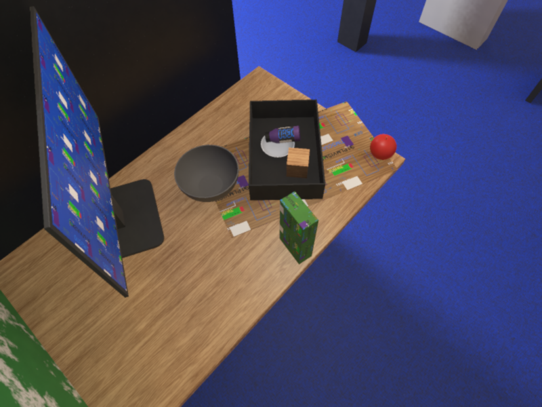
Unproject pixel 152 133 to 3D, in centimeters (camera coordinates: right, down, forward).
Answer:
(-40.2, -23.7, 131.7)

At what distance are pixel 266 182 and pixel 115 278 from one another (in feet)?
1.610

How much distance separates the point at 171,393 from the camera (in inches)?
33.15

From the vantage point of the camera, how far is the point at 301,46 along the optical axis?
242.6 centimetres

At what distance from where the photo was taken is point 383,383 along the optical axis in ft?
4.827

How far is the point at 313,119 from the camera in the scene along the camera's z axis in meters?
1.216

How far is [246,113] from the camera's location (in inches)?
48.74

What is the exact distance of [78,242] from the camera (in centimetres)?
62.6

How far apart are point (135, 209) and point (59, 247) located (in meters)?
0.212

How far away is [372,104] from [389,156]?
118.0 centimetres

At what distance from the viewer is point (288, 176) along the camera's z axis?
3.635 feet

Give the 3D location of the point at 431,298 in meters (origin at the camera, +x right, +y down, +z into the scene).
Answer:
(0.672, 0.395, 1.630)

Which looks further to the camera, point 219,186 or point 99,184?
point 219,186

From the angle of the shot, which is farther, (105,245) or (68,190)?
(105,245)

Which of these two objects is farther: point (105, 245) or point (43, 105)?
point (105, 245)

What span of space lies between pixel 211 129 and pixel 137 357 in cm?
67.2

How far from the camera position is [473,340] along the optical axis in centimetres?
154.4
